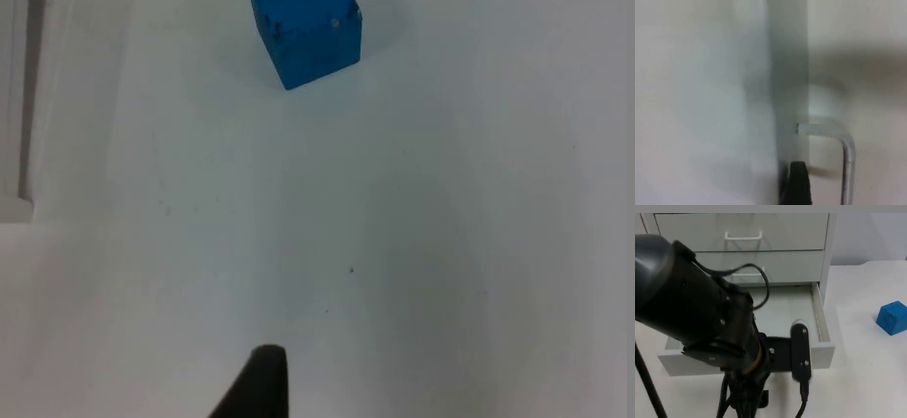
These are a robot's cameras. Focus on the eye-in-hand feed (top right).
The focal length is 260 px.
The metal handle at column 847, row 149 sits 6.2 in from the camera.
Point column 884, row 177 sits 6.0 in from the camera.
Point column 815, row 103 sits 6.3 in from the camera.
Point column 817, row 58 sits 5.9 in from the camera.
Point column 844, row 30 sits 5.5 in from the camera.
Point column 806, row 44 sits 5.9 in from the camera.
